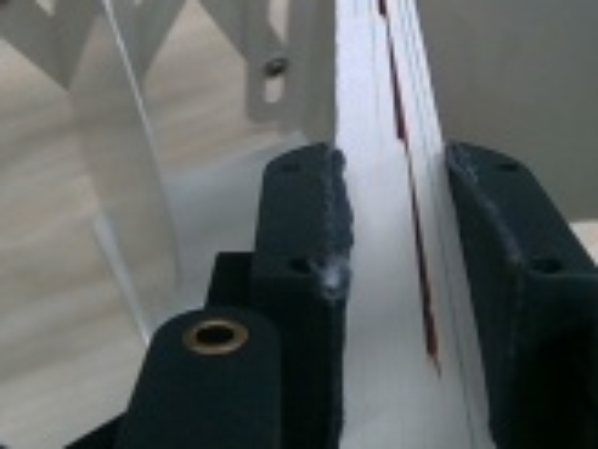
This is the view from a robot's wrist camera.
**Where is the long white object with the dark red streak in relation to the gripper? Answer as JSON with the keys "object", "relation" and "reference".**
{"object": "long white object with a dark red streak", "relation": "between", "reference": "the two dark gripper jaws"}

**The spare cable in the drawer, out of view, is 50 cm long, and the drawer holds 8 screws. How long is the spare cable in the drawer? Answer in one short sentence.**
The spare cable is 50 cm long.

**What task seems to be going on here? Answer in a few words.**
Gripping a flat white object

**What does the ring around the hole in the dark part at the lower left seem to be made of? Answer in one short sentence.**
The ring seems to be made of brass-coloured metal.

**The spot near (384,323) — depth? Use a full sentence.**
Along the camera's viewing axis, the spot near (384,323) is 8.9 cm out.

